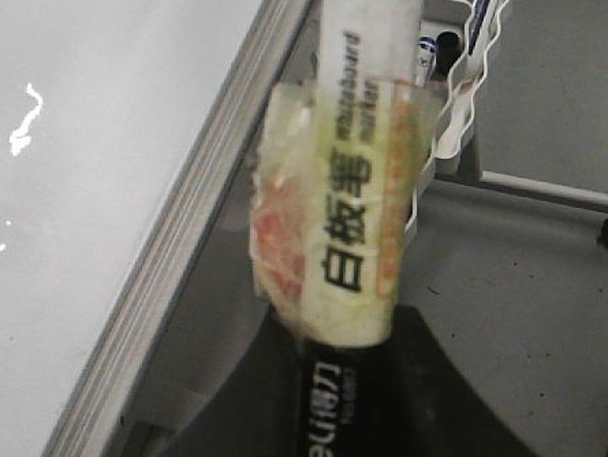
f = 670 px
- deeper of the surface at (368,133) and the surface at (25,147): the surface at (25,147)
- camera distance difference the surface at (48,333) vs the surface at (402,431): 14.0 cm
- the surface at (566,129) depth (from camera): 102.2 cm
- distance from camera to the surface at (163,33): 25.6 cm
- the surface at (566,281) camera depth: 95.3 cm
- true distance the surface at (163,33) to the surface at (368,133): 17.9 cm
